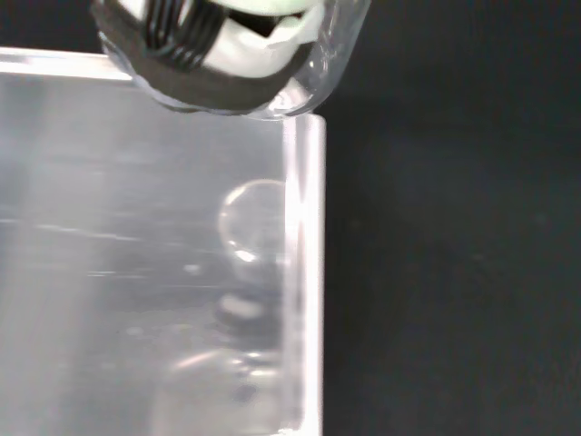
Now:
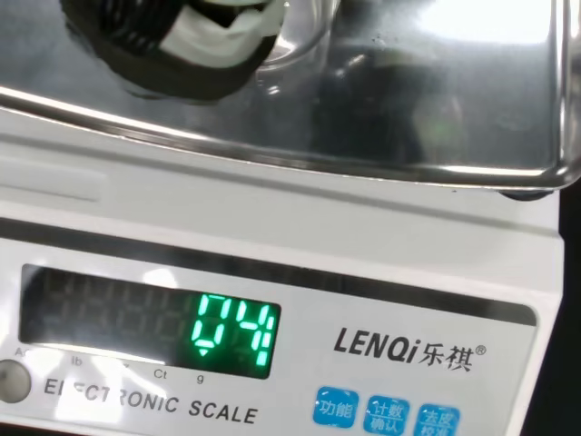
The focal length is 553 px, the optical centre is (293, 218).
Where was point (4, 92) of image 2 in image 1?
out of view
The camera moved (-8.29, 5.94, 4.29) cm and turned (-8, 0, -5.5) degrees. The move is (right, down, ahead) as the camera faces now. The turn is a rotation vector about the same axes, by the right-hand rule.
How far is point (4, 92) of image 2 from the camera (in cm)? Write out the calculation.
Match in image 1: out of view, so can't triangulate
Depth: about 15.1 cm
